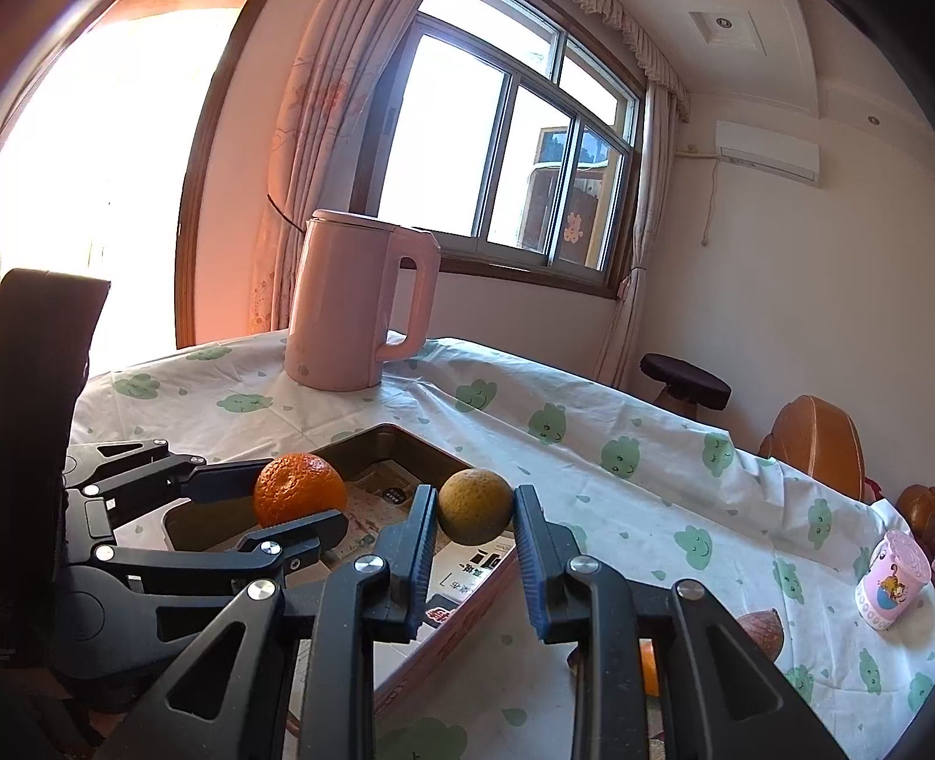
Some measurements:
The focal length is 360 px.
A person facing the same way as the camera: which side of the small yellow-green round fruit at (475, 500) is the mandarin at (293, 486) on for them, left or right?
Answer:
left
Knock the small yellow-green round fruit at (475, 500) into the mandarin at (293, 486): which way does the mandarin at (293, 486) go on camera, right or left?
Answer:
left
